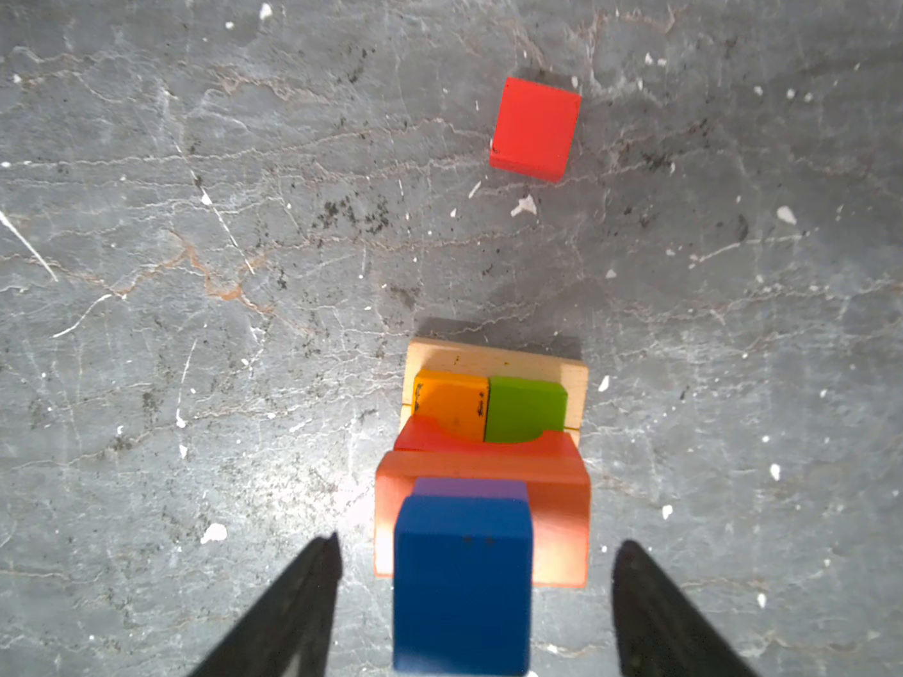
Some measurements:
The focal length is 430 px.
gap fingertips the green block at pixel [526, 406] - 7.2 cm
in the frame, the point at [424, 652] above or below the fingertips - below
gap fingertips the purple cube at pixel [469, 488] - 1.8 cm
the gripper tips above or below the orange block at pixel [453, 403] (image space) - below
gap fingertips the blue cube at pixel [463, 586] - 0.6 cm
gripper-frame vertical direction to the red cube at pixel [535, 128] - up
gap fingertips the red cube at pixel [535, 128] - 14.1 cm
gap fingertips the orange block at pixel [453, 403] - 7.1 cm
